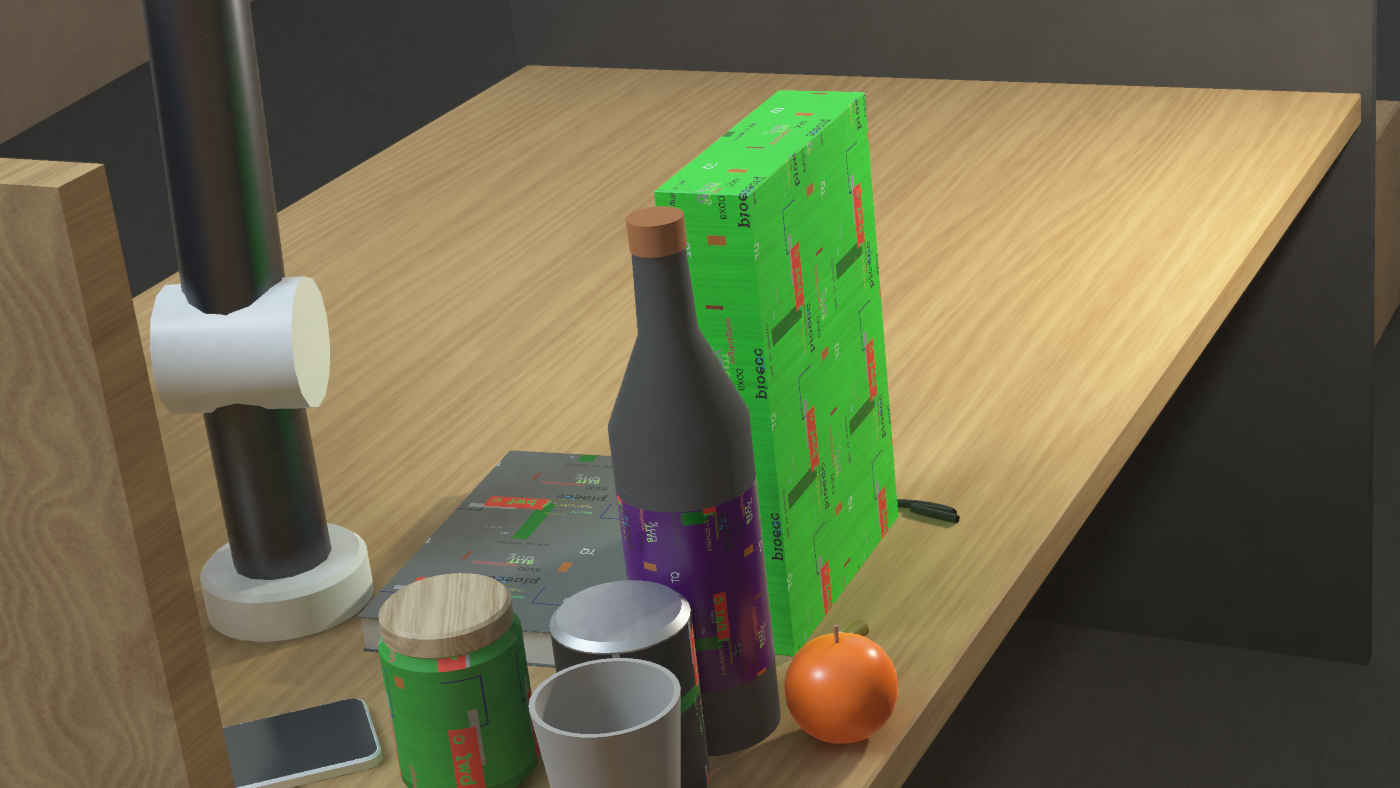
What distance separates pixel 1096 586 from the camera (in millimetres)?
2623

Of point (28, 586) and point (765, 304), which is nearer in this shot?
point (28, 586)

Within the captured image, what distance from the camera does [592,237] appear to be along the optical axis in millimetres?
2130

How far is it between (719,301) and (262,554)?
1.165 ft

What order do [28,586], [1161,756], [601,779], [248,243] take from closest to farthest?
[28,586], [601,779], [248,243], [1161,756]

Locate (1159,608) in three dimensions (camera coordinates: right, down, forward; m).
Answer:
(0.493, 0.230, 2.599)

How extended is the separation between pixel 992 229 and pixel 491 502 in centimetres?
62.5

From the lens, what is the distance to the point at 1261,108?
2.267 meters

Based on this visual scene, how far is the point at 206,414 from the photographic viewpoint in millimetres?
1473

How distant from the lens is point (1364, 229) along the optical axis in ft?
7.641

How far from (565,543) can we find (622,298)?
486 mm

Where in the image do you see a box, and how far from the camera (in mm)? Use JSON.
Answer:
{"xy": [798, 335], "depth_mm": 1387}

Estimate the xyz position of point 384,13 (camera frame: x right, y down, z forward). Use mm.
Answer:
(-720, -869, 5535)

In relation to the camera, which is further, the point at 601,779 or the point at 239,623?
the point at 239,623

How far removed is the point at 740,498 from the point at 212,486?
1.897 feet

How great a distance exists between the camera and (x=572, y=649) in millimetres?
1239

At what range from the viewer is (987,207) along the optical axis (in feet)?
6.875

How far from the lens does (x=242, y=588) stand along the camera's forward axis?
1497 mm
